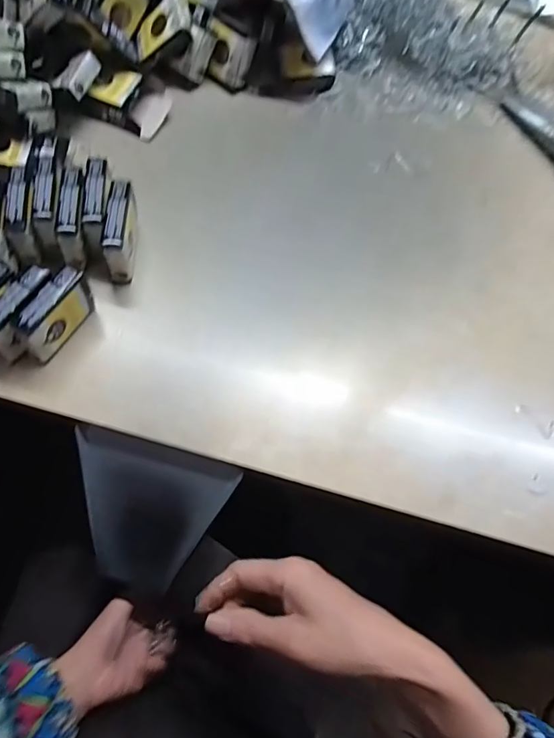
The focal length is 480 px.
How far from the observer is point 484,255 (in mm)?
526

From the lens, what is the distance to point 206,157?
518 millimetres

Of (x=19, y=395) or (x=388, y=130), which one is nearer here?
(x=19, y=395)

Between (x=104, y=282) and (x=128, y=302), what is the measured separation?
0.107ft

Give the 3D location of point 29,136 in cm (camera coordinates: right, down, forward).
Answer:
(-25.2, -23.6, 45.6)

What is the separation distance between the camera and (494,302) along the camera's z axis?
0.50 meters

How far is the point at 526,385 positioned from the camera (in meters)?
0.47

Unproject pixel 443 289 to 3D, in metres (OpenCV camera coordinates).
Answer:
(0.158, -0.077, 0.506)

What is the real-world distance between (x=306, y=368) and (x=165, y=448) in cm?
14.7

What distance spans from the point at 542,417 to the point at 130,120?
49.7cm

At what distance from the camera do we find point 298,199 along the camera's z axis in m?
0.53

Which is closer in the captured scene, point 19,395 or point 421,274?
point 19,395

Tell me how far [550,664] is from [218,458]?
429mm

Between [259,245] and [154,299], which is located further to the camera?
[259,245]

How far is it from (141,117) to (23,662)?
55.3 cm

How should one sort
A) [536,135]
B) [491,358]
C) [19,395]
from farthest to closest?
[536,135] → [491,358] → [19,395]

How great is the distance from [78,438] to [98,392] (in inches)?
1.71

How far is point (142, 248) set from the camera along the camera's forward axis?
459 mm

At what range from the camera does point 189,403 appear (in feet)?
1.34

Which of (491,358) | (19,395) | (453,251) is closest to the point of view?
(19,395)

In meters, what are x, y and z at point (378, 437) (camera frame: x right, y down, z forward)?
(0.081, 0.059, 0.421)

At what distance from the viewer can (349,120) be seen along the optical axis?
1.877ft

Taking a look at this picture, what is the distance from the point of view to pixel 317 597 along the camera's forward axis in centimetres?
30.8
